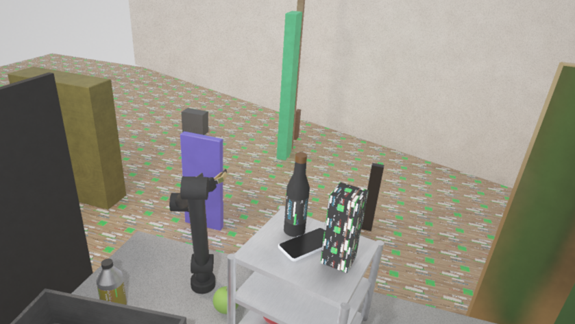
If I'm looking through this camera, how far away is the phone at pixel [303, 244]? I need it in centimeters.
~106.3 cm.
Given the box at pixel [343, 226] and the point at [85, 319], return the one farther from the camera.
The point at [85, 319].
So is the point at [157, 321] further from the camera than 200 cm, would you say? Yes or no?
No.
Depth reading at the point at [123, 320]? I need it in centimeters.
~108.1 cm.
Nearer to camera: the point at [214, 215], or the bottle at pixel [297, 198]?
The bottle at pixel [297, 198].
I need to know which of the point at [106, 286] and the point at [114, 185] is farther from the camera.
The point at [114, 185].
